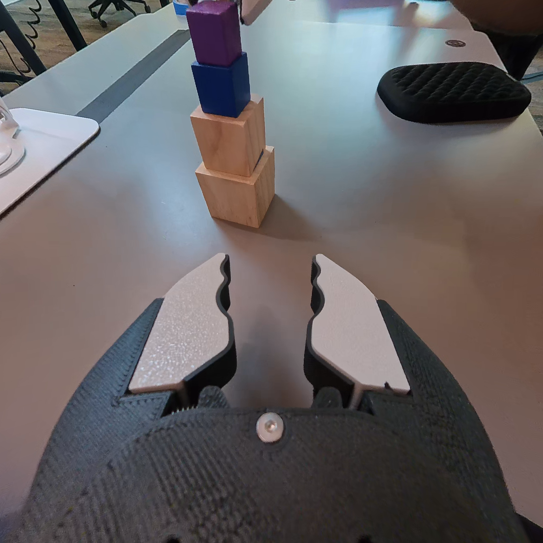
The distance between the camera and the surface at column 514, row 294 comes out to 0.180 m.
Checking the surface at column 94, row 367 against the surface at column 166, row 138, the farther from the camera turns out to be the surface at column 166, row 138.
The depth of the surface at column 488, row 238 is 0.206 m.
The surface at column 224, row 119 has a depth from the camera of 0.146 m.
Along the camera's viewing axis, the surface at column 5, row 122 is 0.291 m out.
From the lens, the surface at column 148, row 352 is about 0.070 m away.
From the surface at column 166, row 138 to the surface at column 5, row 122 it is 0.206 m.
